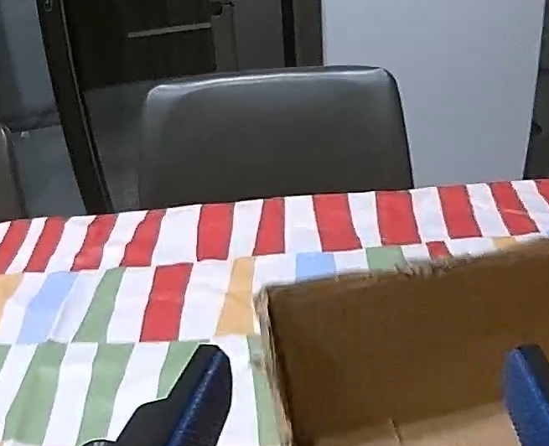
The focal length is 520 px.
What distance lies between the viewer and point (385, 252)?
0.51 metres

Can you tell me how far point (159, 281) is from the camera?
1.680ft

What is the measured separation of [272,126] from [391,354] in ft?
1.54

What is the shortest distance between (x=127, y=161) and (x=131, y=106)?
0.80m

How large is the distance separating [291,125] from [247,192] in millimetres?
109

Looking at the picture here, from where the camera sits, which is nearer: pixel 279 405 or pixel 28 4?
pixel 279 405

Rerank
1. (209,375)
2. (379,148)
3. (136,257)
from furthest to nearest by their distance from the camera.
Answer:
(379,148) > (136,257) > (209,375)

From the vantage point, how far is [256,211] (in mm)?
597

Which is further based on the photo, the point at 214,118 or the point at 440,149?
the point at 440,149

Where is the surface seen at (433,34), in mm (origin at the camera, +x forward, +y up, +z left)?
(1223, 490, -398)

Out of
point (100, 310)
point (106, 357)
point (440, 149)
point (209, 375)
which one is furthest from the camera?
point (440, 149)

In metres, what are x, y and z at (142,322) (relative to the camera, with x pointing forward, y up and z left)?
(0.464, -0.091, 0.124)

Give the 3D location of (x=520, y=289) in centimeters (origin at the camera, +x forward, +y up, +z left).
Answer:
(26.9, -3.9, -13.9)

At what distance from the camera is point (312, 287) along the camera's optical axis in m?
0.25

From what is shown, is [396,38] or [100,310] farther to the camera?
[396,38]

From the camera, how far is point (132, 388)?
1.306 feet

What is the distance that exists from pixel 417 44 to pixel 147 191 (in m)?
0.86

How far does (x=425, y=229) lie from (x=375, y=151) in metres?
0.19

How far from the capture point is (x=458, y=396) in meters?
0.32

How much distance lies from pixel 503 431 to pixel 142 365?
0.29 metres

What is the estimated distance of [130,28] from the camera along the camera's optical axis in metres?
3.14

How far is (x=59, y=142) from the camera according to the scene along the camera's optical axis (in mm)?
1589

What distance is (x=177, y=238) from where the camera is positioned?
1.875ft
